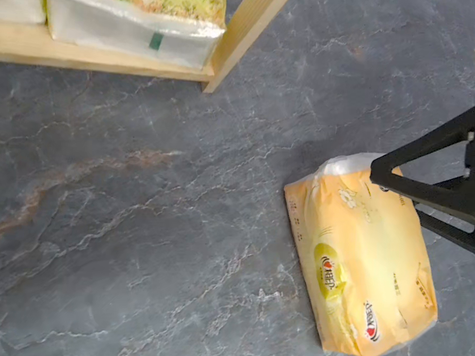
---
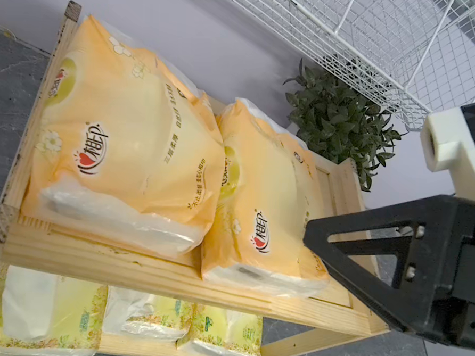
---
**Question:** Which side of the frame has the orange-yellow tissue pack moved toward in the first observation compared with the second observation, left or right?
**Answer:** Right.

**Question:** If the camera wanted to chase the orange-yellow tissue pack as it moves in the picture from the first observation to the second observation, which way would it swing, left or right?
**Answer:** Left.

